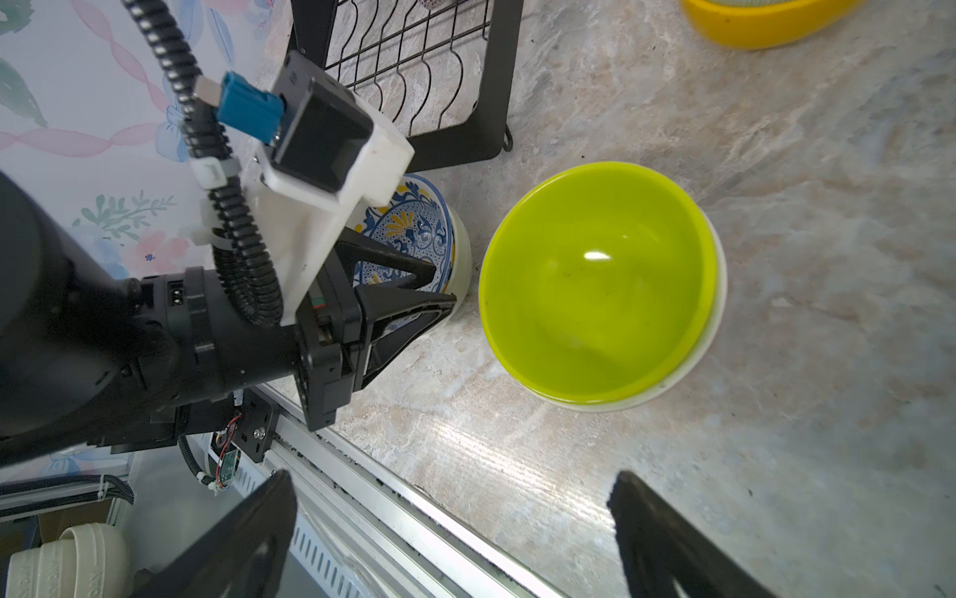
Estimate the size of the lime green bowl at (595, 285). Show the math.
Physical size ~ 11.6 cm
Edges: (517, 203), (687, 372)
Size in pixels = sqrt((687 - 517)**2 + (372 - 203)**2) = 240 px
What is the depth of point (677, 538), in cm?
7.3
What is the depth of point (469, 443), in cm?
27.9
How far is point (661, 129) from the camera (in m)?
0.240
